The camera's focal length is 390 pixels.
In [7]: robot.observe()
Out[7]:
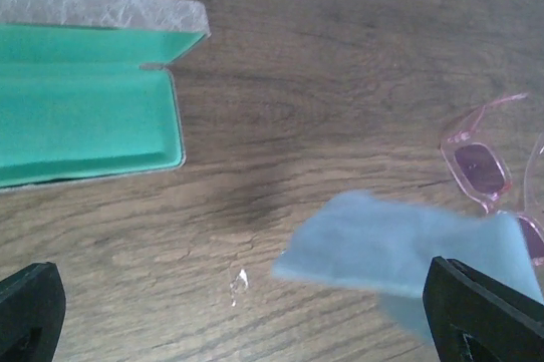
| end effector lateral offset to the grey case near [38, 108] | Left by 12 cm. |
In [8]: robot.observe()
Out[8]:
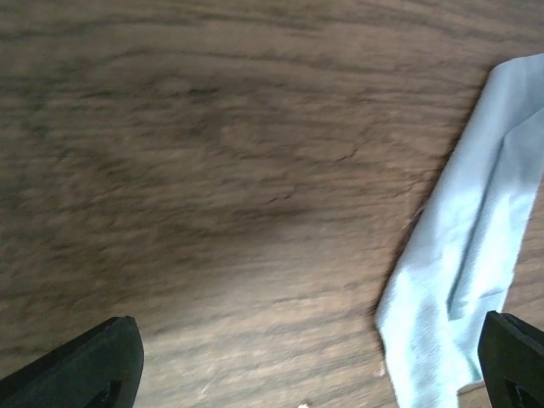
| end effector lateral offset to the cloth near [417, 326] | Right by 4 cm. |
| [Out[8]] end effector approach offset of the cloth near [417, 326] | 5 cm. |
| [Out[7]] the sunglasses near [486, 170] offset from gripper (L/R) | Right by 23 cm. |
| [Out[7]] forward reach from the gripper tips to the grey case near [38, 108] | 14 cm. |
